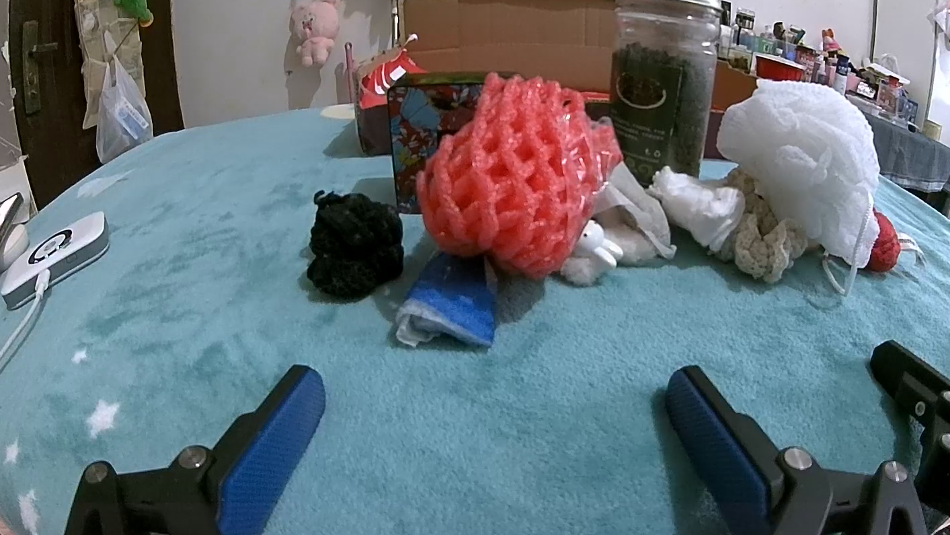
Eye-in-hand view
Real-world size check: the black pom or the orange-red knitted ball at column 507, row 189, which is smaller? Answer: the black pom
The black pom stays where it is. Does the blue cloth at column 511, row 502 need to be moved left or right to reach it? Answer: left
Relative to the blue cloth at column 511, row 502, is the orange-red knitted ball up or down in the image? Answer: up
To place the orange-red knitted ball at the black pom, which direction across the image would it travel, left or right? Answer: left
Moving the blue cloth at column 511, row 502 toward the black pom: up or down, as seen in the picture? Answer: up
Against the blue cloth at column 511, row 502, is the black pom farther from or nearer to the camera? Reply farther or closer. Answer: farther
